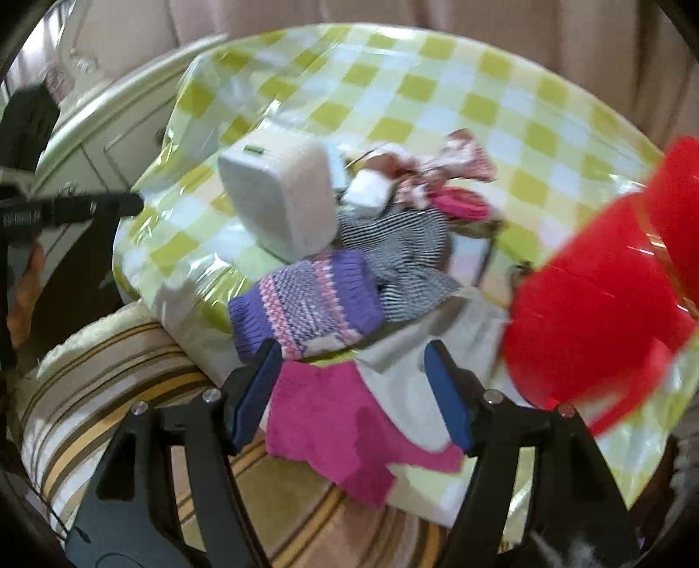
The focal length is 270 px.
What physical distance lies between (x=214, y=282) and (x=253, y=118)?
0.311m

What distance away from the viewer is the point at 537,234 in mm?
271

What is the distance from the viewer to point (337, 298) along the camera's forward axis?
204 mm

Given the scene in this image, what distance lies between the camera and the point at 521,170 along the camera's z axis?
31.5cm

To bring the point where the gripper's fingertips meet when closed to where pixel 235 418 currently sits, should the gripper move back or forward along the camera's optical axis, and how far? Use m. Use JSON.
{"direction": "back", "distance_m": 0.063}

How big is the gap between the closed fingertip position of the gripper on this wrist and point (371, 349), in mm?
64

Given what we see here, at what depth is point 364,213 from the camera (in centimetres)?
25.9

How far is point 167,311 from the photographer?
231 mm

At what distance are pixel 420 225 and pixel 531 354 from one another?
0.496ft

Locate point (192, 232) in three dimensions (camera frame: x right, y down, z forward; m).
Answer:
(-0.197, -0.053, 0.287)

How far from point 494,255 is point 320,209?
0.601 feet

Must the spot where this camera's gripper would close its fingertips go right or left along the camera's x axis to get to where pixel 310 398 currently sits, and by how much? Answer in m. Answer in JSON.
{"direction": "left", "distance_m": 0.031}

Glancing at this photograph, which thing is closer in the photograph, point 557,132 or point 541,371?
point 541,371

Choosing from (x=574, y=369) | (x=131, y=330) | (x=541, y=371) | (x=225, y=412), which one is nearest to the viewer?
(x=225, y=412)

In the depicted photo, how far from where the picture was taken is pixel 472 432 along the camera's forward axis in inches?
2.50

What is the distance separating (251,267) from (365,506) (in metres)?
0.233

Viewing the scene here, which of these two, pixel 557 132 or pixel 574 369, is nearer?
pixel 574 369

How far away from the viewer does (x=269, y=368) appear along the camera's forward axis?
9.9 centimetres

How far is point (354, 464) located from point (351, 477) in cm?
1.0

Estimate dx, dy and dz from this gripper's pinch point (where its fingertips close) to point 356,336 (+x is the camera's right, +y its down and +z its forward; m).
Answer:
(0.002, 0.010, 0.073)

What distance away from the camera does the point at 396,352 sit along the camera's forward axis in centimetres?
19.2

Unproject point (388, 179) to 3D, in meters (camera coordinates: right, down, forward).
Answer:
(0.038, -0.101, 0.268)

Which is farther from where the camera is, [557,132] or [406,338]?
[557,132]

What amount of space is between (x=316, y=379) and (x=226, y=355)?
3.36 inches

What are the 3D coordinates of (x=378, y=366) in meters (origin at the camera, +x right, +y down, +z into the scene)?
(0.019, 0.066, 0.188)

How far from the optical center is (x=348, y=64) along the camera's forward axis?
0.406m

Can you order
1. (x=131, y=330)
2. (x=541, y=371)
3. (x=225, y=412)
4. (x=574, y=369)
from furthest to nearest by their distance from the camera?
(x=131, y=330)
(x=541, y=371)
(x=574, y=369)
(x=225, y=412)
